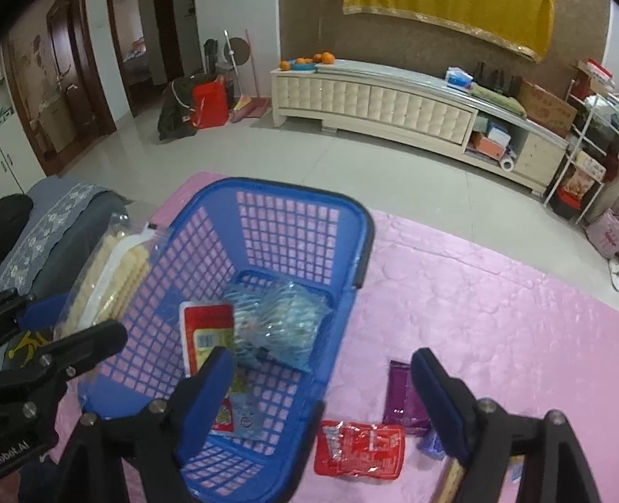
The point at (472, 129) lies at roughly 1138 mm from the camera.
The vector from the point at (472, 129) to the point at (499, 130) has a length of 149 mm.
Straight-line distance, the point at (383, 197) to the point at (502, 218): 593 mm.
